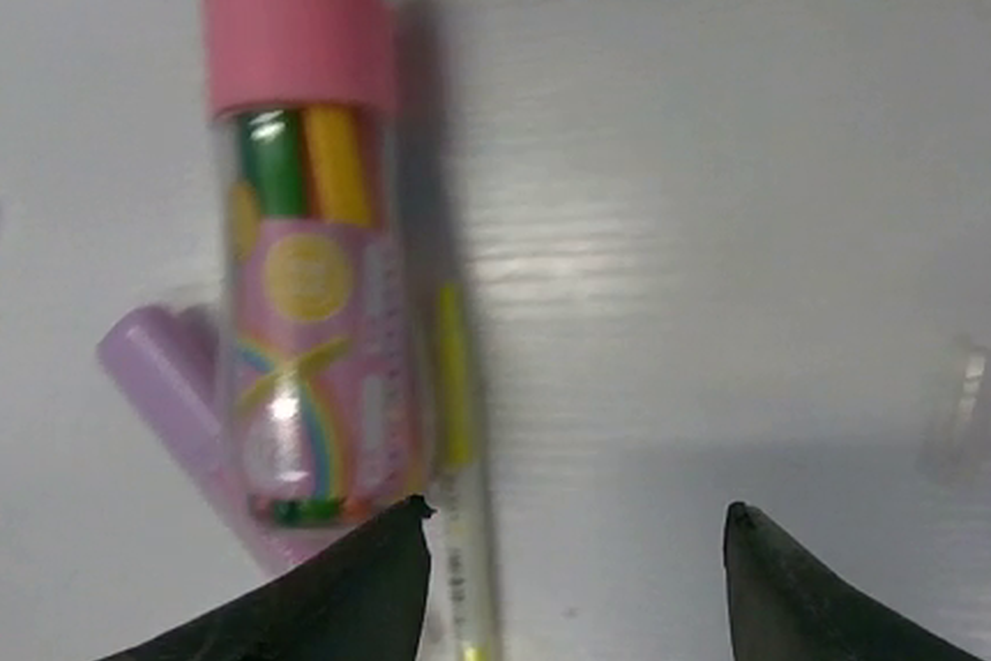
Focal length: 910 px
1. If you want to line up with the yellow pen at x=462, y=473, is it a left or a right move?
left
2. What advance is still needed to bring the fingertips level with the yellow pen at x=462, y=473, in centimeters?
~5.4 centimeters
